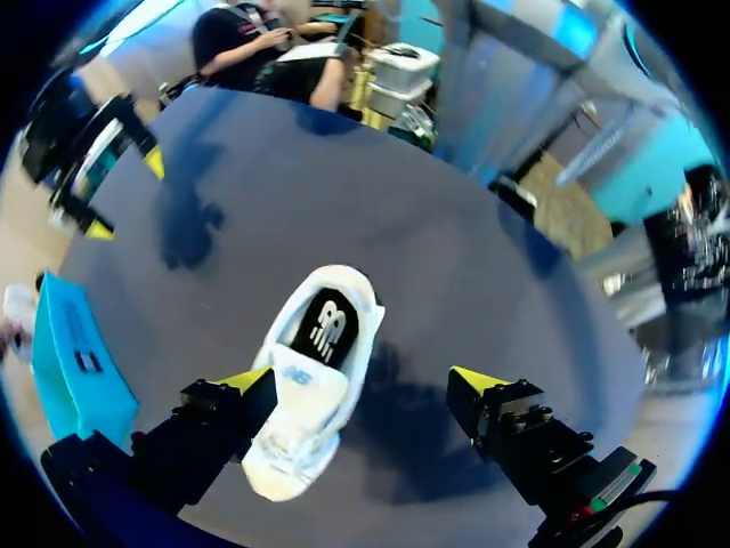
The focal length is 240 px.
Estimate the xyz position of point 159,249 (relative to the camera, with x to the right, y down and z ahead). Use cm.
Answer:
(-35.3, -5.2, 30.4)

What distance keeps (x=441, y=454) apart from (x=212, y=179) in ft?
1.83

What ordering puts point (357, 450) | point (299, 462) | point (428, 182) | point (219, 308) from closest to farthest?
point (299, 462), point (357, 450), point (219, 308), point (428, 182)

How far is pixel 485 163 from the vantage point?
23.45 inches

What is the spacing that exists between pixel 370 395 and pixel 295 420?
0.11m

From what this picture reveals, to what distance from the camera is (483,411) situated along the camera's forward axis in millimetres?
71

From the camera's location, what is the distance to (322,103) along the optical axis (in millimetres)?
848

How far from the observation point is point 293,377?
7.30 inches

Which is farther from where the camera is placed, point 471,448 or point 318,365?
point 471,448

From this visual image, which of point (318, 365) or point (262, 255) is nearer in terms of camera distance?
point (318, 365)

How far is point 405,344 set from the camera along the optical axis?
284 mm

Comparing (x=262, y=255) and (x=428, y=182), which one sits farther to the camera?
(x=428, y=182)

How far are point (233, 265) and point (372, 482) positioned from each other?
1.148ft

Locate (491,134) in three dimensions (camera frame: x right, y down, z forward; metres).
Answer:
(0.331, -0.376, 0.476)

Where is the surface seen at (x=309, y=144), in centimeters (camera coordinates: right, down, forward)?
(-9.1, -23.1, 36.0)

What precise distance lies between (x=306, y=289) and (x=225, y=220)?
22.1 cm

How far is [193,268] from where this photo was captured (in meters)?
0.30

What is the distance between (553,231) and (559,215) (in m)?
0.20

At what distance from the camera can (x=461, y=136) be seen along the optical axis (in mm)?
545

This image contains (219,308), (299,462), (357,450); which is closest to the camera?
(299,462)

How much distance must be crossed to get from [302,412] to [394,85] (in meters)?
1.63

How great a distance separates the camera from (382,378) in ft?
0.89

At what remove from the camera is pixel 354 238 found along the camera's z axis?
317 mm
